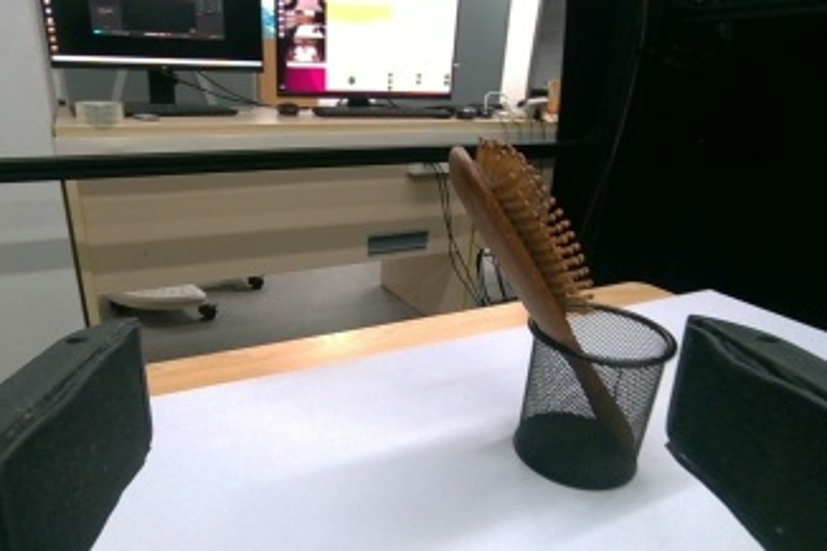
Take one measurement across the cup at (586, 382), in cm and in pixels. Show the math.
Physical size ≈ 12.6 cm
Opposite edges: (554, 481), (612, 307)
Size in pixels = √((612 - 554)² + (481 - 307)²) = 183 px
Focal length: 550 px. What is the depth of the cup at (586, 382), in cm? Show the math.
Distance from the camera = focal length × physical size / size in pixels = 550 × 12.6 / 183 = 37.9 cm
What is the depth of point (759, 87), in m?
1.310
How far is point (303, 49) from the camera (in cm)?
172.7
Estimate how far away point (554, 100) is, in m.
1.838
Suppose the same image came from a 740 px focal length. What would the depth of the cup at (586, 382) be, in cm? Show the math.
Distance from the camera = focal length × physical size / size in pixels = 740 × 12.6 / 183 = 51.0 cm
